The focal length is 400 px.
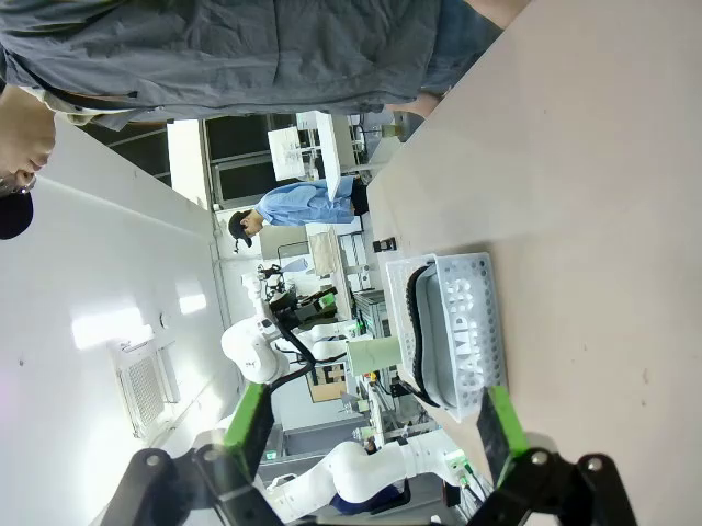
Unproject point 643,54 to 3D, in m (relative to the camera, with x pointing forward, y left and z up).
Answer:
(0.172, -0.182, 0.135)

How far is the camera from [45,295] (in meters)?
1.677

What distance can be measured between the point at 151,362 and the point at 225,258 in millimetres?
2441

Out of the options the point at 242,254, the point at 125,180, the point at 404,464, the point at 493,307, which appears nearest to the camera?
the point at 493,307

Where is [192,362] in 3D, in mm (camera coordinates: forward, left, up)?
(3610, 1561, -898)

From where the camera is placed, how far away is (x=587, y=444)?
0.296m

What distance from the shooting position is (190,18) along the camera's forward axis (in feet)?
1.245

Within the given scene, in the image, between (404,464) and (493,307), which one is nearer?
(493,307)

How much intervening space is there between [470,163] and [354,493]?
0.836 meters

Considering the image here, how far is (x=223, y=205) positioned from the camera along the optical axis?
16.515ft

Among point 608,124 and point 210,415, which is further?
point 210,415

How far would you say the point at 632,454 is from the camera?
23.3 centimetres

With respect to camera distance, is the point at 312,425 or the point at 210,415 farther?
the point at 312,425

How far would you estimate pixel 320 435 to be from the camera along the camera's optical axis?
4.112 m

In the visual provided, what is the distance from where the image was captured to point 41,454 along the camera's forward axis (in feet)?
4.416

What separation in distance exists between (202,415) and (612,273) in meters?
3.919

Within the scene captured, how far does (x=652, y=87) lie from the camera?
0.175 m

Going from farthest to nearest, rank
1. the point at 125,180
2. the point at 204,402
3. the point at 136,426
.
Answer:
the point at 204,402, the point at 125,180, the point at 136,426

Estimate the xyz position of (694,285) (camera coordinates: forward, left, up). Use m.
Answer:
(0.174, -0.206, -0.009)

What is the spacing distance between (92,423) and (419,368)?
7.346 feet

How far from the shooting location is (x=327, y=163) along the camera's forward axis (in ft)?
6.611

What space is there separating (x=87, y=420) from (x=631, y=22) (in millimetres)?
2577

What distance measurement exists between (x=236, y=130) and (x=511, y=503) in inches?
210.44
